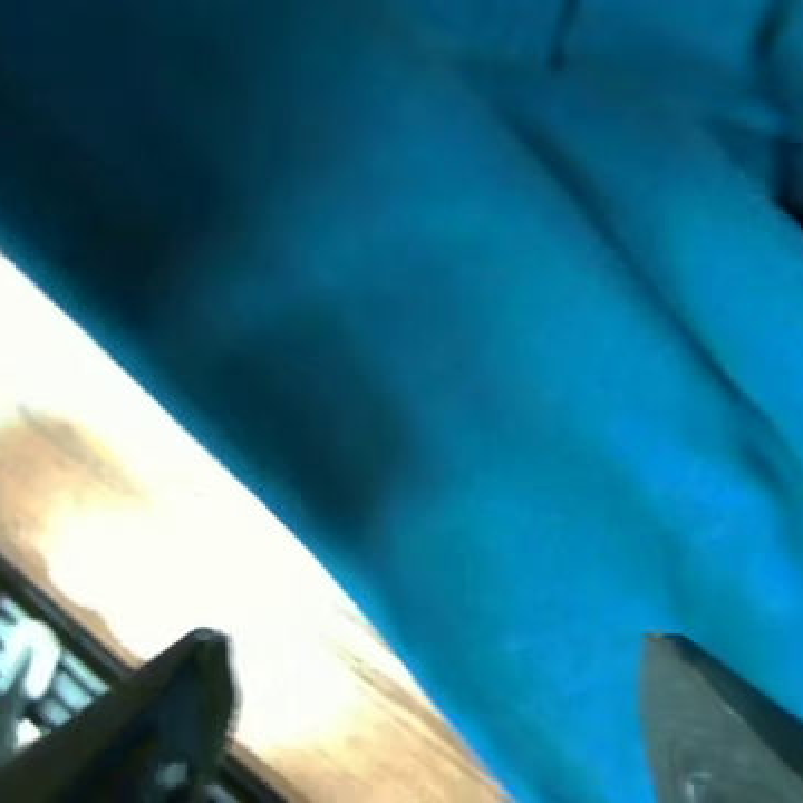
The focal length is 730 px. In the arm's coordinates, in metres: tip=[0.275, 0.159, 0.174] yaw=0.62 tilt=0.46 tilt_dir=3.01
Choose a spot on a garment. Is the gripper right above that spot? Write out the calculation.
Garment: pixel (436, 230)
Where the gripper would land: (608, 443)
Error right in the image: about -0.061 m
Error up in the image: about 0.075 m
Image right, in the arm's axes = (cos(yaw), sin(yaw)) = (cos(0.62), sin(0.62)) = (0.814, 0.581)
Image up, in the arm's axes = (-sin(yaw), cos(yaw)) = (-0.581, 0.814)
Move = error right * image right + error up * image up = -0.061 * (0.814, 0.581) + 0.075 * (-0.581, 0.814) = (-0.093, 0.026) m
Goal = tip + move = (0.275, 0.159) + (-0.093, 0.026) = (0.182, 0.185) m
Length of the move = sqrt((-0.093)^2 + 0.026^2) = 0.097 m
Lined up (within 0.02 m)? 0.097 >= 0.02, so no
